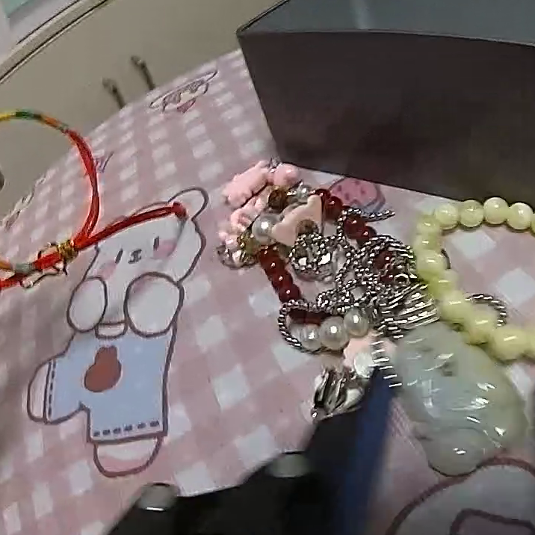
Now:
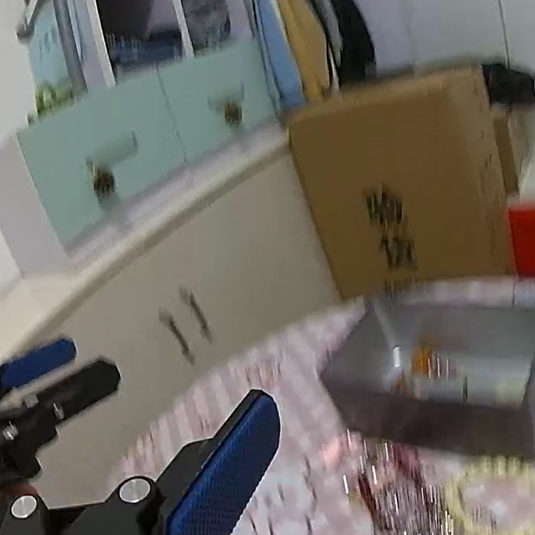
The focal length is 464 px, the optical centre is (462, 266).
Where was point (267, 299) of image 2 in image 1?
hidden
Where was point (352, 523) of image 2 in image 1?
[247, 294]
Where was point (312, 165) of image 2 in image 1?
out of view
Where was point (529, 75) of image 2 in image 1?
out of view
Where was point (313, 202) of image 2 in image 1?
out of view
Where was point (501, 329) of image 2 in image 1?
out of view
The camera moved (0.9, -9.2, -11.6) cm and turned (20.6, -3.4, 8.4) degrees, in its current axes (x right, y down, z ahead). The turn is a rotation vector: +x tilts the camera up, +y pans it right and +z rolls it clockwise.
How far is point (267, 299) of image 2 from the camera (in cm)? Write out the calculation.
Same point in image 1: hidden, so can't triangulate
Depth ≈ 102.2 cm
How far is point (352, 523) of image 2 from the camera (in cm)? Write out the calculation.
Same point in image 1: (247, 294)
Lens distortion: too large to triangulate
Depth ≈ 25.9 cm
